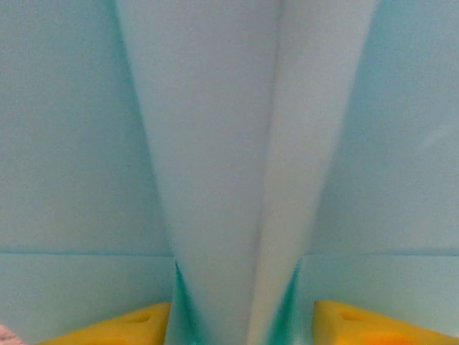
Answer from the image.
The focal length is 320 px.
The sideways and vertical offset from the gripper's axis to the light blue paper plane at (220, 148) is 0.6 centimetres to the left and 4.7 centimetres up.
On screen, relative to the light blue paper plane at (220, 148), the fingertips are lower.
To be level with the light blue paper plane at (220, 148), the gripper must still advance 1.1 centimetres.
